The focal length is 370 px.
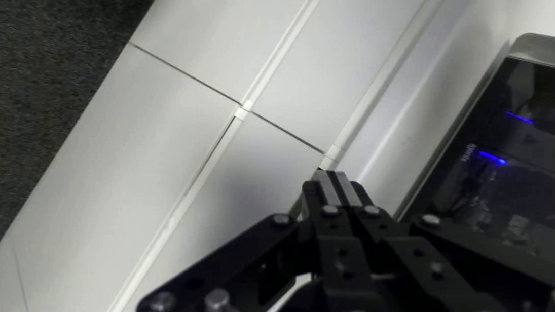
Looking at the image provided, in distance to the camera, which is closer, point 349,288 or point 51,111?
point 349,288

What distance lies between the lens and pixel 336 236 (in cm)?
11.1

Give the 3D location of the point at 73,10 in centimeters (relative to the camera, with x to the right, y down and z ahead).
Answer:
(-56.9, -40.6, 102.4)

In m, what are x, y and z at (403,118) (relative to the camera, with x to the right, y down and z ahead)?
(0.149, -0.045, 0.441)

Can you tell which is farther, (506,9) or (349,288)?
(506,9)

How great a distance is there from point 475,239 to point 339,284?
5.6 cm

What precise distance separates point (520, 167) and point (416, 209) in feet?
0.445

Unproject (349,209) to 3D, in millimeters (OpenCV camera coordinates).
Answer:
(26, 19, 134)

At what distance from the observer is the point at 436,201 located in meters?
0.513

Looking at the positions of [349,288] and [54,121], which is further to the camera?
[54,121]

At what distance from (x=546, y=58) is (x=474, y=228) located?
9.64 inches

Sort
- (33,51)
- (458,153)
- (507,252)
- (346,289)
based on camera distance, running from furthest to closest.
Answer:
(33,51) > (458,153) > (507,252) > (346,289)

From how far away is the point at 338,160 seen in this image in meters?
0.463

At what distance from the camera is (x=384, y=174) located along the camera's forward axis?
46.8 centimetres

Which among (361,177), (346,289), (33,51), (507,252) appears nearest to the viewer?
(346,289)

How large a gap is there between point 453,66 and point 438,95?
39mm

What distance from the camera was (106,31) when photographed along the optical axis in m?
1.097

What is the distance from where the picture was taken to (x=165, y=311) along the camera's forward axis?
0.272ft

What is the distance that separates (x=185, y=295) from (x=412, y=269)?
58 mm

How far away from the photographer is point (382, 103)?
45.0 cm

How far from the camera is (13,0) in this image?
93.7 cm

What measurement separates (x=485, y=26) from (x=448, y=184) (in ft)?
0.681

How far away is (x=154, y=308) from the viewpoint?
0.274ft
